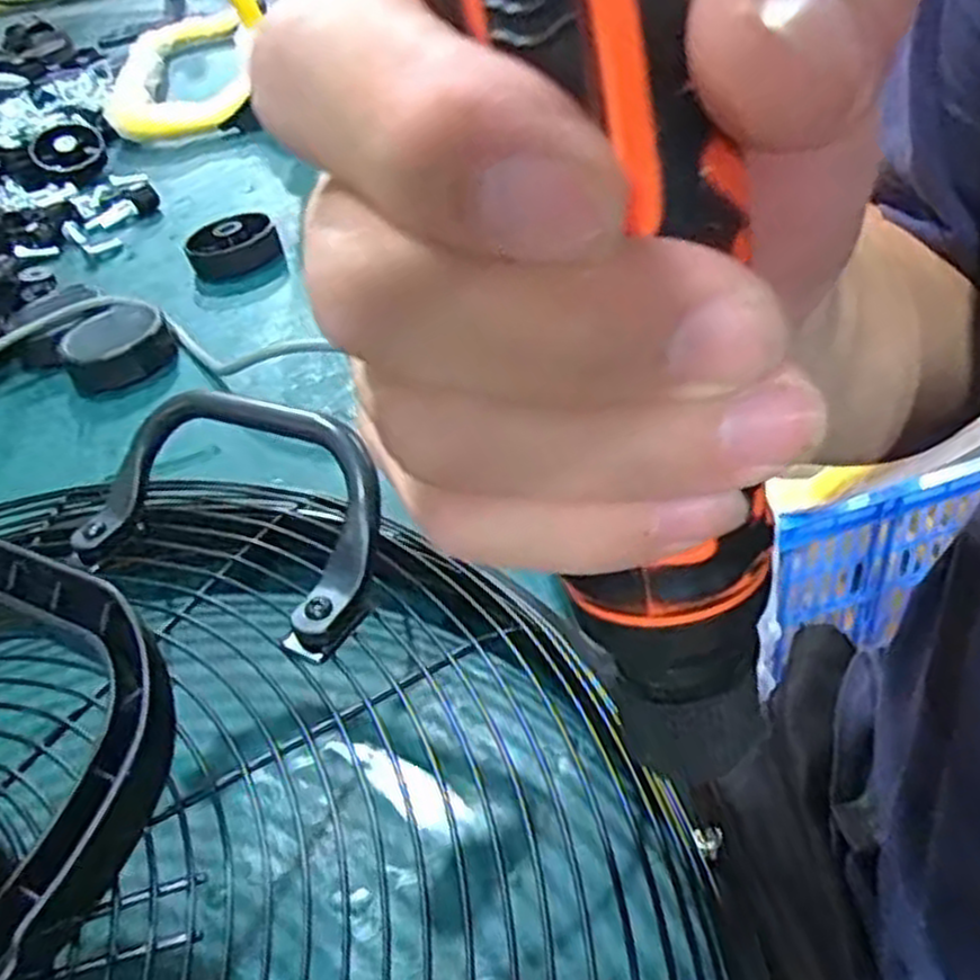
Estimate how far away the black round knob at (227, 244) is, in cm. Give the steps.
Edges: (190, 262), (278, 233)
Physical span ~ 6.7 cm
Span in the image = sqrt((278 - 190)**2 + (262 - 233)**2) = 93 px
Focal length ~ 880 px
Distance = focal length * physical span / span in the image = 880 * 6.7 / 93 = 63.4 cm
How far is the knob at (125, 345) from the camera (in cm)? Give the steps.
Edges: (66, 372), (167, 327)
Physical span ~ 6.8 cm
Span in the image = sqrt((167 - 66)**2 + (372 - 327)**2) = 111 px
Distance = focal length * physical span / span in the image = 880 * 6.8 / 111 = 53.9 cm
